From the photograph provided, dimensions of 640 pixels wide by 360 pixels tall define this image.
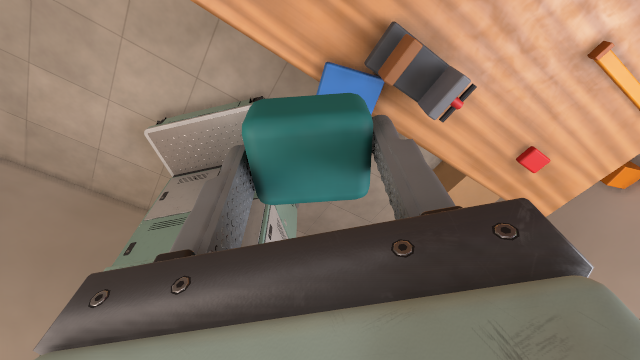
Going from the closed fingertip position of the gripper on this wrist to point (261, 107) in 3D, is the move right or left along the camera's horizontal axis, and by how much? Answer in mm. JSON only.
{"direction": "left", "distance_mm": 22}

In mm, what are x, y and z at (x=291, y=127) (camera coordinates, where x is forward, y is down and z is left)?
(120, -22, 12)

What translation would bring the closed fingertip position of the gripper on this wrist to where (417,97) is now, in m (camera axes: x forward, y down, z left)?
(0.437, -0.155, -0.209)

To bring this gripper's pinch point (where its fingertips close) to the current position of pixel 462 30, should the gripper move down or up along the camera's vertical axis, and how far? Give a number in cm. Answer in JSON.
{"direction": "up", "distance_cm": 27.4}

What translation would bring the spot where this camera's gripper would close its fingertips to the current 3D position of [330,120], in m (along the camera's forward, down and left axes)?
(-0.032, -0.007, -0.010)

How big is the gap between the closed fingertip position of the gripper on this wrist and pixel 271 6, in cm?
47.7

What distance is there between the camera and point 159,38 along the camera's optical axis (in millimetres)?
1197

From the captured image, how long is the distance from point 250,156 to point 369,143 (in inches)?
2.14

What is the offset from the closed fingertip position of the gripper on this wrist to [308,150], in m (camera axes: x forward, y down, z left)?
(-0.026, 0.005, 0.000)

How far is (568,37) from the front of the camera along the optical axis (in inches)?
22.15

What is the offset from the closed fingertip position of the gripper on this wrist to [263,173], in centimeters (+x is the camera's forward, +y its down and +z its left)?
(-2.0, 1.5, 2.1)

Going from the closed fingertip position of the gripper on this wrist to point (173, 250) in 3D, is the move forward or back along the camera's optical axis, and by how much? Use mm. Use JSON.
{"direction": "back", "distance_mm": 59}

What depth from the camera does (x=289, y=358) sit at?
0.046 metres

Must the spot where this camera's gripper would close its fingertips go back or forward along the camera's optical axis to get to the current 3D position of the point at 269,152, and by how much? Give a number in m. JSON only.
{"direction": "back", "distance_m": 0.026}

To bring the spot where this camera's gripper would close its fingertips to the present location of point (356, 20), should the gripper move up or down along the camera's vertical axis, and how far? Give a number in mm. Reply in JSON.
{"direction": "up", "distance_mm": 284}

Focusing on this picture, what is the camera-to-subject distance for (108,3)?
43.99 inches

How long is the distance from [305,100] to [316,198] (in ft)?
0.158

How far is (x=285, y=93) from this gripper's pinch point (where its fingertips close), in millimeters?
1279

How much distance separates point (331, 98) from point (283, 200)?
0.182 ft

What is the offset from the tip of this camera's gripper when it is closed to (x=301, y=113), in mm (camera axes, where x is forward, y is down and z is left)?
(-29, -11, 3)
